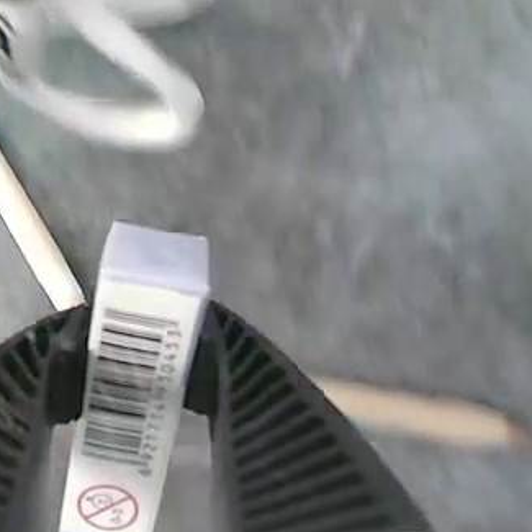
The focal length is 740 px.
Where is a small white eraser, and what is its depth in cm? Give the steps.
Pixel: (130, 410)
Edge pixels: (84, 392), (181, 409)
Size in pixels = sqrt((181 - 84)^2 + (409 - 392)^2) = 98 px
Physical size: about 1.6 cm
Distance = focal length * physical size / size in pixels = 740 * 1.6 / 98 = 12.1 cm
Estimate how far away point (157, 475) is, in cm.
13.1
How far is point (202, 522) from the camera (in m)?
0.239
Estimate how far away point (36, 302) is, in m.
0.276
